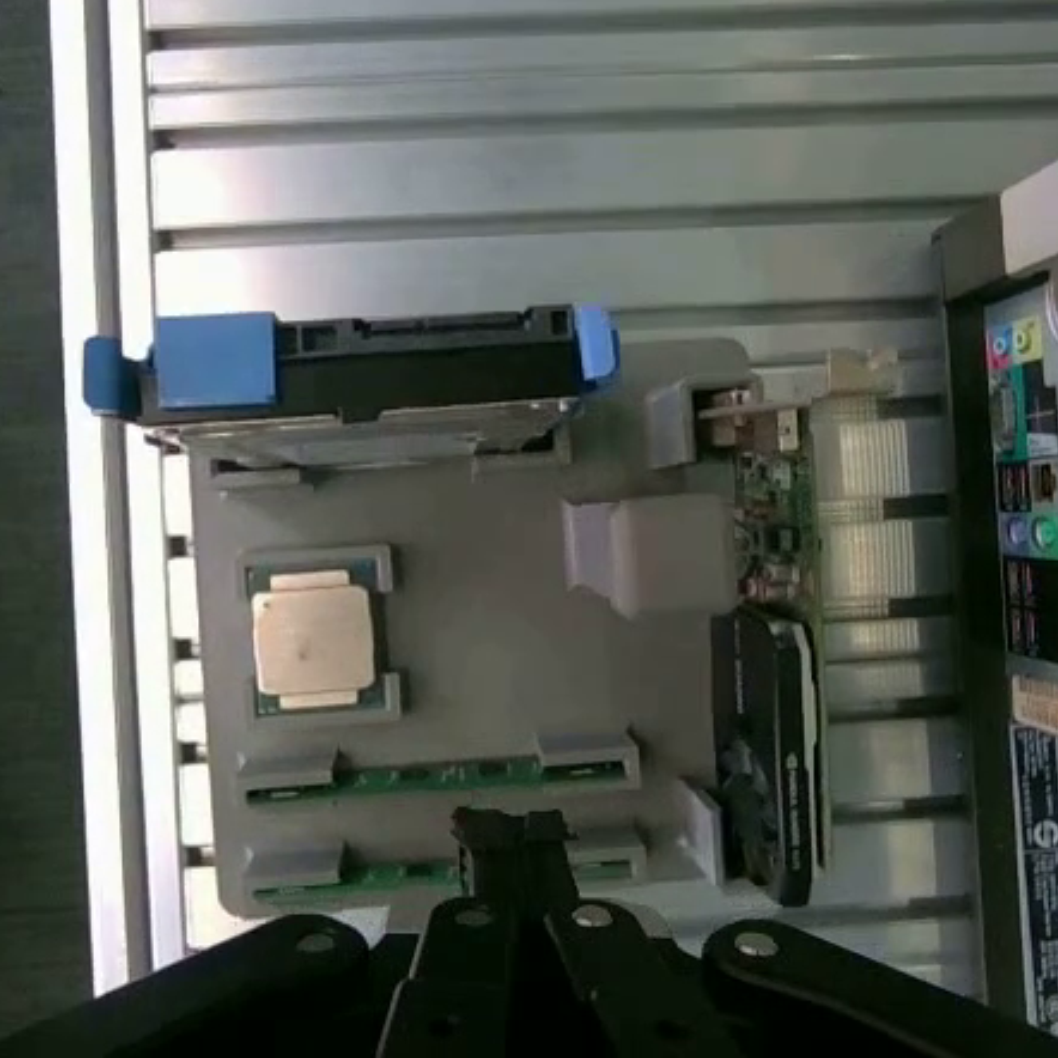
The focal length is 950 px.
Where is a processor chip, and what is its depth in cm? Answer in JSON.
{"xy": [314, 642], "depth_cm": 34.3}
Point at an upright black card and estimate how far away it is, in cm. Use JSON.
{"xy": [771, 748], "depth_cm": 29.1}
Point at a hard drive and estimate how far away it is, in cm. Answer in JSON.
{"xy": [362, 367], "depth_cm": 21.3}
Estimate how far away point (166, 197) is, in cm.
36.8
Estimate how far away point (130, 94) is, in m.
0.37
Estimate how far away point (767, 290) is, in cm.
37.4
